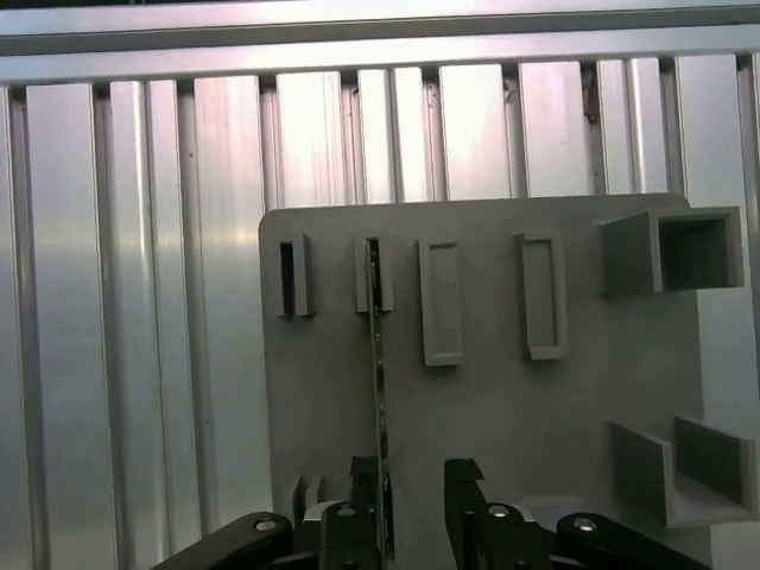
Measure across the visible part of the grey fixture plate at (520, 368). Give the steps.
Physical size ≈ 20.6 cm
Edge pixels: (267, 395), (700, 376)
Size in pixels = √((700 - 267)² + (395 - 376)²) = 433 px
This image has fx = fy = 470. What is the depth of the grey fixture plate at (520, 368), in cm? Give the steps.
Depth = focal length × physical size / size in pixels = 470 × 20.6 / 433 = 22.4 cm
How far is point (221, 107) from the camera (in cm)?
22.7
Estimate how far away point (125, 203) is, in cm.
22.5
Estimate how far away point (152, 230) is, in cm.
22.6
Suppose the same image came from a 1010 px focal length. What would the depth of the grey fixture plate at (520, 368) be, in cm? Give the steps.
Depth = focal length × physical size / size in pixels = 1010 × 20.6 / 433 = 48.1 cm
